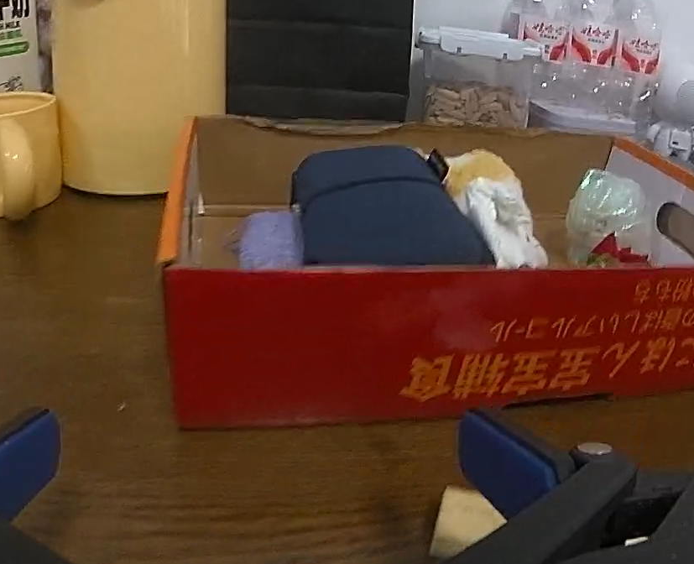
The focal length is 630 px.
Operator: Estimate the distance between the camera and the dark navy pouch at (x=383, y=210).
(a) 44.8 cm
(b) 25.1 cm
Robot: b
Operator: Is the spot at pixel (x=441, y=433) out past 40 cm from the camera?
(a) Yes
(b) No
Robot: b
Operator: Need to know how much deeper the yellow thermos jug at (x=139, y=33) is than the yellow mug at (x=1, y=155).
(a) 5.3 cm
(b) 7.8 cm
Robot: a
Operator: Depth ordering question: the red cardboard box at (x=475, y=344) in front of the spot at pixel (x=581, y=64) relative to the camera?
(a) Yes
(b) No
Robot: a
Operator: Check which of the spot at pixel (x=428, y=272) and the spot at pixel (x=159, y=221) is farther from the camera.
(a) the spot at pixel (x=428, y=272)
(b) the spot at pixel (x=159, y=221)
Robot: b
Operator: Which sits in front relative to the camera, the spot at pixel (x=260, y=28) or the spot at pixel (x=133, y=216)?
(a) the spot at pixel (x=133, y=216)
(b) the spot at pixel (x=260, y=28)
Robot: a
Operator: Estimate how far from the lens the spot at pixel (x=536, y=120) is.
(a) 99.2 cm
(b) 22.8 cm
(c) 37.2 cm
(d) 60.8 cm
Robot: d
